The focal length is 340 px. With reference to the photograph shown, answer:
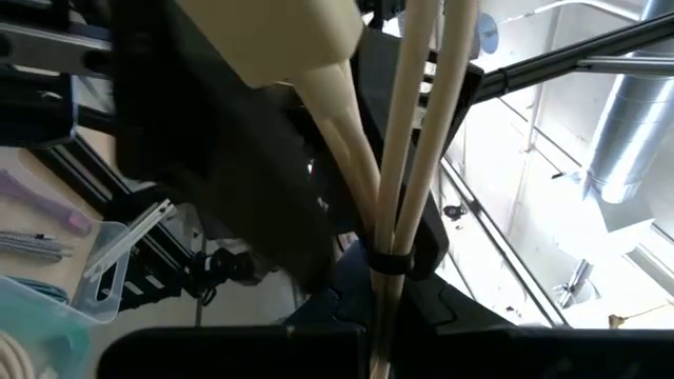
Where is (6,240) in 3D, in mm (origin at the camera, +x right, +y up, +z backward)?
(-364, -52, -369)

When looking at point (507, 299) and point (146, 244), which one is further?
point (507, 299)

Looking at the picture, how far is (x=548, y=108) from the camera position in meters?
2.906

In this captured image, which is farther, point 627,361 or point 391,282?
point 391,282

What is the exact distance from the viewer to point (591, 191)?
2180 mm

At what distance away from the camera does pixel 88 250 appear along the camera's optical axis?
475mm

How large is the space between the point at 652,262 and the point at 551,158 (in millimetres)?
1089

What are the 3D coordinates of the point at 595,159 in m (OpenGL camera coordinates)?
(1.539, 0.202, -2.029)

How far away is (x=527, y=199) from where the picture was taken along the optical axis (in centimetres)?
362.8

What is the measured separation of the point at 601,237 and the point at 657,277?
0.729m

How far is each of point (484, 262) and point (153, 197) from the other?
4.885 m

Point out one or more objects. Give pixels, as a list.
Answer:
- cable (405,147)

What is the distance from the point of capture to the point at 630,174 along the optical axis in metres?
1.950

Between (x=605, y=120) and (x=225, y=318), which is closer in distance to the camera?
(x=605, y=120)

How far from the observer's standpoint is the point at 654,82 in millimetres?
1591

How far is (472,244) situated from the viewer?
5.007 metres

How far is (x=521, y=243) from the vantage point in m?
3.969

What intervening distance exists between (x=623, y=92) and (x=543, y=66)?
64.40 inches
